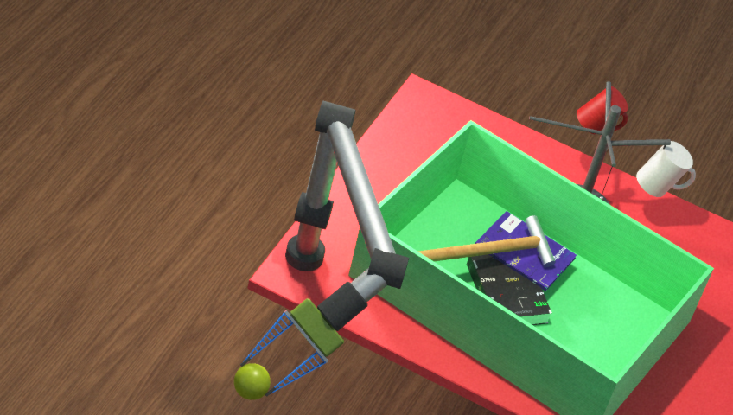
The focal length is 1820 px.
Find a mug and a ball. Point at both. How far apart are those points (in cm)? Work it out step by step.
Mug: at (666, 170), depth: about 382.2 cm
Ball: at (251, 381), depth: about 328.4 cm
Difference across the image: about 92.6 cm
Depth difference = 382.2 - 328.4 = 53.8 cm
Distance = sqrt(difference across the image^2 + depth difference^2) = sqrt(92.6^2 + 53.8^2) = 107.1 cm
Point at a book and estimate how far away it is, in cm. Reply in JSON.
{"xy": [527, 257], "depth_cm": 377.6}
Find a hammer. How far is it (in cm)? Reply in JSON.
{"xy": [500, 246], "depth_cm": 372.2}
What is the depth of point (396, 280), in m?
3.314
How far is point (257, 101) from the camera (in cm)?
500.1
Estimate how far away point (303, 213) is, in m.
3.607
